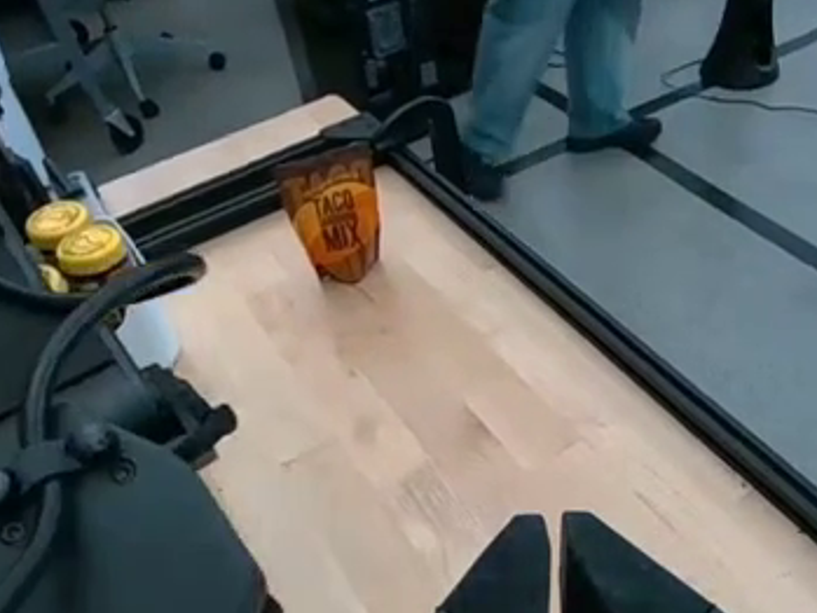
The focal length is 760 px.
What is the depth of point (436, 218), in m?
0.734
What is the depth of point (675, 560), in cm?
47.2
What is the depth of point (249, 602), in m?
0.180
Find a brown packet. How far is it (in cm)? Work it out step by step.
Pixel: (328, 195)
Edge pixels: (321, 154), (353, 281)
Size in pixels = sqrt((353 - 321)^2 + (281 - 154)^2) = 131 px
Real size ≈ 11.5 cm
Depth = focal length * real size / size in pixels = 760 * 11.5 / 131 = 66.7 cm
